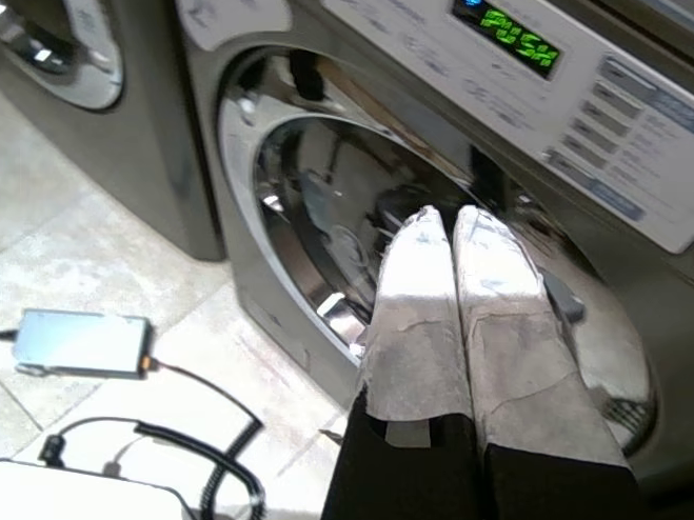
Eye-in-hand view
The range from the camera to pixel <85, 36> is 35 in.
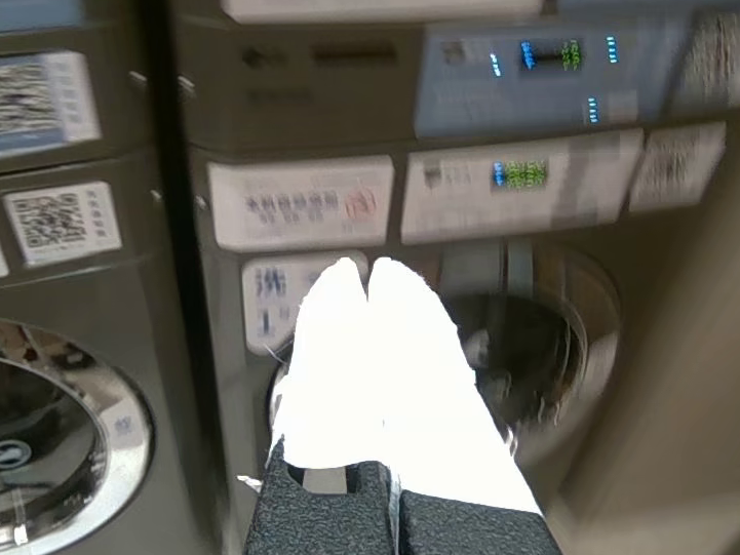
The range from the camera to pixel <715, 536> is 62 in.
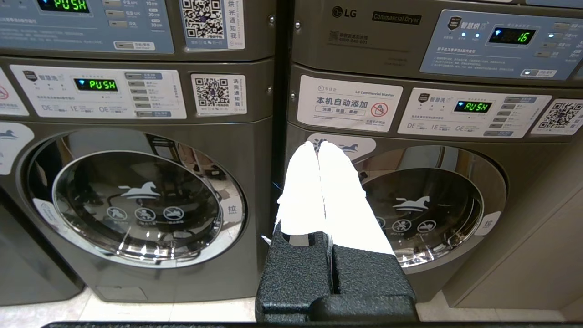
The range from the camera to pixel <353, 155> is 26 in.
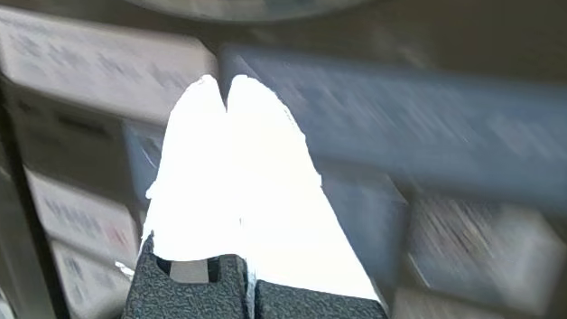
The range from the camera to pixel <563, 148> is 19 in.
